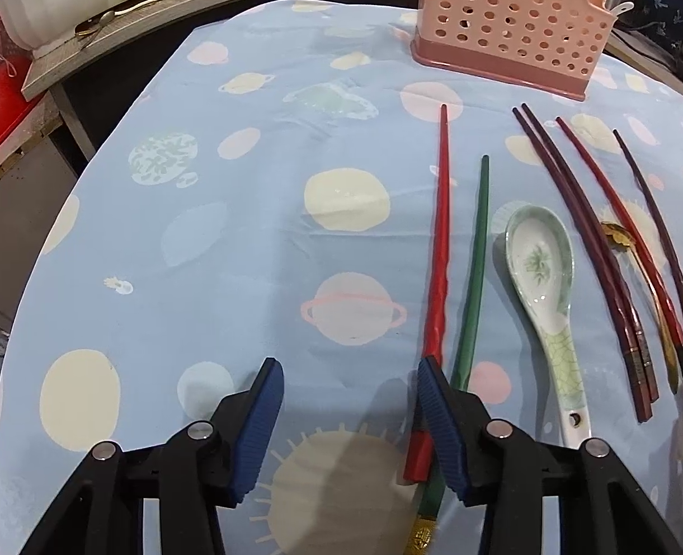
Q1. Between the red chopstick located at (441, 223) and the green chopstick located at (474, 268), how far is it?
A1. Approximately 3.0 cm.

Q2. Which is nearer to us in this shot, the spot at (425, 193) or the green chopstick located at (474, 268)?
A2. The green chopstick located at (474, 268).

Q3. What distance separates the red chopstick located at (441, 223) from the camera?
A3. Approximately 17.3 cm.

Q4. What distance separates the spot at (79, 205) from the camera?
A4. Approximately 17.9 cm.

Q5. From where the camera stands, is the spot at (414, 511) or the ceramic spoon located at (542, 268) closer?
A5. The spot at (414, 511).

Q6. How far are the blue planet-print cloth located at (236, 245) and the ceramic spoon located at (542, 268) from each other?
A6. Approximately 15.3 cm.

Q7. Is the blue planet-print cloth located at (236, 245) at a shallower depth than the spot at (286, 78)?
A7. Yes.

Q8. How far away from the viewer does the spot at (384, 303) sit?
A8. Approximately 15.2 cm.

